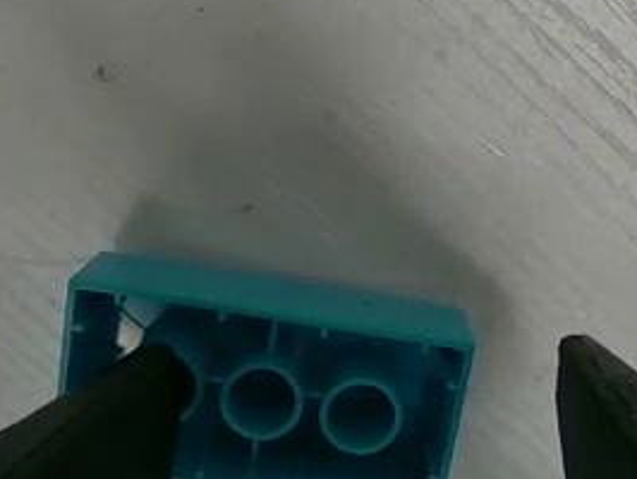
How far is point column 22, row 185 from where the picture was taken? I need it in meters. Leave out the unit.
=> 0.17
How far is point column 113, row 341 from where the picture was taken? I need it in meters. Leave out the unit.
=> 0.16
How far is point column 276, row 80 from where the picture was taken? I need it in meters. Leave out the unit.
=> 0.16
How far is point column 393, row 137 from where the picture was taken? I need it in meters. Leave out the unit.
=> 0.16
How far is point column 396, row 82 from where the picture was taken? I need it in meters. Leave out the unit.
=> 0.16
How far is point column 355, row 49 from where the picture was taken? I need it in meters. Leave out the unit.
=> 0.16
